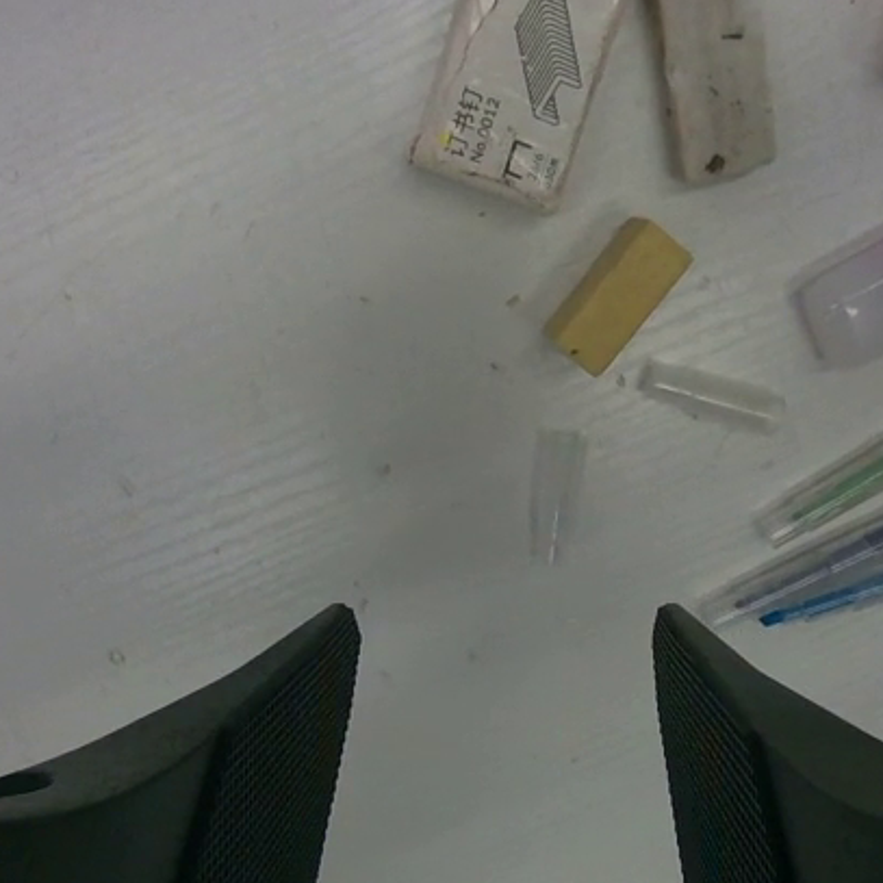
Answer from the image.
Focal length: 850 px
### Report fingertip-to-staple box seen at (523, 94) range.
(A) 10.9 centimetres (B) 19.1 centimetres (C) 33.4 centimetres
(A) 10.9 centimetres

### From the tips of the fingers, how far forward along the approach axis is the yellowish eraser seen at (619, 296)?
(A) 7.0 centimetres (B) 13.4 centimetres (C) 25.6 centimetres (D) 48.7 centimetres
(A) 7.0 centimetres

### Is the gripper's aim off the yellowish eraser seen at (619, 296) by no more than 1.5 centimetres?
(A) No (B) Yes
(A) No

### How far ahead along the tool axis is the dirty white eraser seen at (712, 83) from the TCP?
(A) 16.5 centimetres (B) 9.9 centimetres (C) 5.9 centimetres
(B) 9.9 centimetres

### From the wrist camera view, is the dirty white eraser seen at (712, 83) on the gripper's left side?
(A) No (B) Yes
(A) No

